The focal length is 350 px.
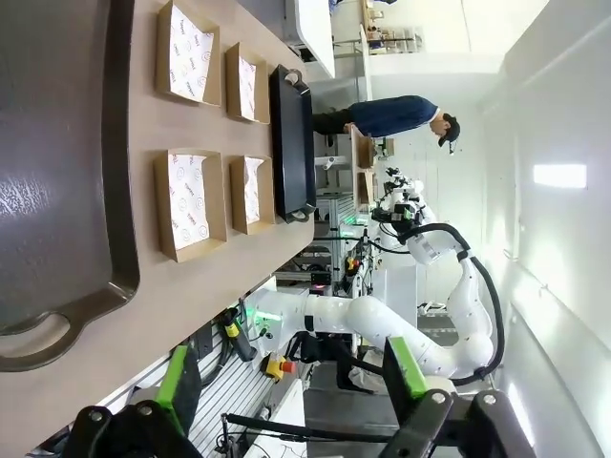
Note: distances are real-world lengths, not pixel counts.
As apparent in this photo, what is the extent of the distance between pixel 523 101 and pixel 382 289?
2499 mm

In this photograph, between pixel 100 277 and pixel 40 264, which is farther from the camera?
pixel 100 277

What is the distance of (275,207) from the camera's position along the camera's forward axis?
0.832m

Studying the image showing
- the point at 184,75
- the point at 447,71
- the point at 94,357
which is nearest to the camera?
the point at 94,357

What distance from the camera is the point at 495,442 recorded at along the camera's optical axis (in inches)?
2.91

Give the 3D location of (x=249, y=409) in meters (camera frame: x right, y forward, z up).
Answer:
(-0.156, 0.984, -0.545)

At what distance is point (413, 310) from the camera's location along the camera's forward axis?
97.05 inches

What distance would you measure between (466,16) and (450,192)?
2494 millimetres

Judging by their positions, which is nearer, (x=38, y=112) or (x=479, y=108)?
(x=38, y=112)

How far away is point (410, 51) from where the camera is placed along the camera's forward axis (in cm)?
400.5

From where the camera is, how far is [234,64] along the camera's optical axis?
564 mm

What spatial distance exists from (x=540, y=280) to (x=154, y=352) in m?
3.404

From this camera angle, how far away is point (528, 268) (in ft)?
9.991

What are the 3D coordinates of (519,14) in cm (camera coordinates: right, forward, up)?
(275.0, 304.5, 276.1)

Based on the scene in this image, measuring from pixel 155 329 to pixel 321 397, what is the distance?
4078 mm

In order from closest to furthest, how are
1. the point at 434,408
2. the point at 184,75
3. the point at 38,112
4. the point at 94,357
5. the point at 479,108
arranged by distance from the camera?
the point at 434,408, the point at 38,112, the point at 94,357, the point at 184,75, the point at 479,108

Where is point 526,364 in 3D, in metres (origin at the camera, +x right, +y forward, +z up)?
(2.319, 2.835, -1.320)

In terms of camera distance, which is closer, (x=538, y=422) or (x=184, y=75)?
(x=184, y=75)

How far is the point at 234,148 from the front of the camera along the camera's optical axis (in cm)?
64.0

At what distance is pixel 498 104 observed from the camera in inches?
144.03

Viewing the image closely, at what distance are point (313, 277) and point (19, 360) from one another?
2.548 meters

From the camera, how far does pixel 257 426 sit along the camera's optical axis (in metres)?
0.673

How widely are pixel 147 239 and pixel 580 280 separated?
2799mm
